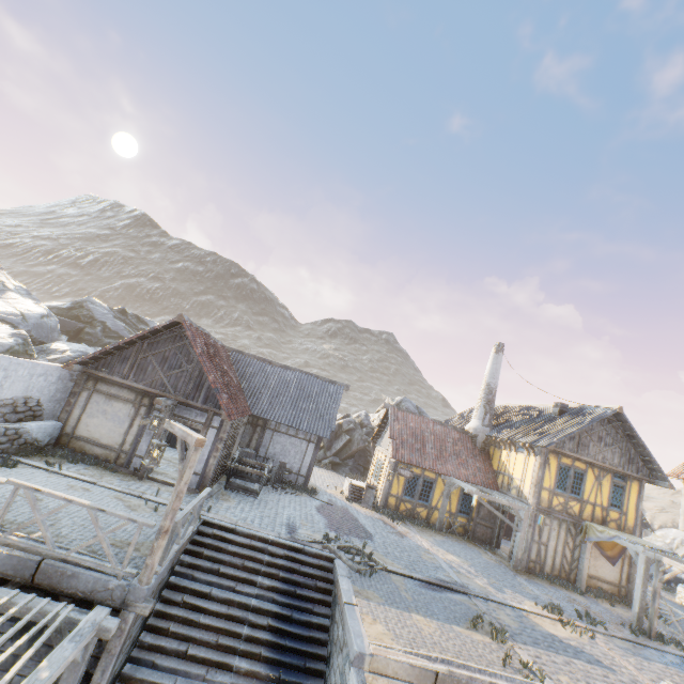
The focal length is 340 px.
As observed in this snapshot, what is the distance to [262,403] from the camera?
18250 mm

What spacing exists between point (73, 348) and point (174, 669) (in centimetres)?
2106

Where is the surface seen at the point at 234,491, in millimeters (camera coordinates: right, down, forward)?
(-4402, 6110, 14016)

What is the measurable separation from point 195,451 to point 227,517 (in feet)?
17.9

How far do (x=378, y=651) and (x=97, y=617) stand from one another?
5.44m

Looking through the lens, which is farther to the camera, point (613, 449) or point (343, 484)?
point (343, 484)

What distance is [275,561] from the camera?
10305 millimetres

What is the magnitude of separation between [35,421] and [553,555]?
74.0 feet

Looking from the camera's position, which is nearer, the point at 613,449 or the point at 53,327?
the point at 613,449

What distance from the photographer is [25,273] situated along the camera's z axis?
79.6 m

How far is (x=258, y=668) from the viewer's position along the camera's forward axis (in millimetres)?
8102

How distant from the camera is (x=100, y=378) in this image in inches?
506

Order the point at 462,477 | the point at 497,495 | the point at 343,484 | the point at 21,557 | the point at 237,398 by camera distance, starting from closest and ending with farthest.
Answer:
1. the point at 21,557
2. the point at 237,398
3. the point at 497,495
4. the point at 462,477
5. the point at 343,484

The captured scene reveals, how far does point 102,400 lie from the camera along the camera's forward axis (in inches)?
503

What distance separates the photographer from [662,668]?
10.7 m

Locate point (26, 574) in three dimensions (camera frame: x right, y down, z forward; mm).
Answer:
(-6013, 4426, 6512)

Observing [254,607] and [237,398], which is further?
[237,398]

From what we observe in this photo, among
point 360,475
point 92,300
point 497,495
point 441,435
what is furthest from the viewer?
point 92,300

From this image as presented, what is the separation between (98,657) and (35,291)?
318 feet

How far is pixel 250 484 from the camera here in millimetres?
15547

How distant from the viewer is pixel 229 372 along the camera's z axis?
1683 cm

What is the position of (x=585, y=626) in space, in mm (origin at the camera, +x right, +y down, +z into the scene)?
(8204, 9610, 11539)

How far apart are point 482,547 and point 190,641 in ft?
50.3
